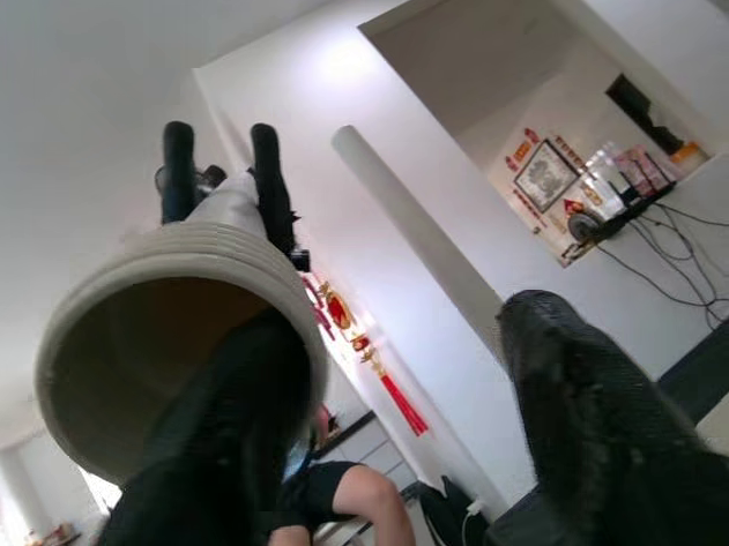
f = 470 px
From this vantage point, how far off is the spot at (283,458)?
roughly 3.0 inches

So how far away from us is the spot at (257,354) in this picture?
roughly 2.9 inches

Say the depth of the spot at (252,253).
roughly 3.4 inches

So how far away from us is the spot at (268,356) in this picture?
roughly 3.0 inches

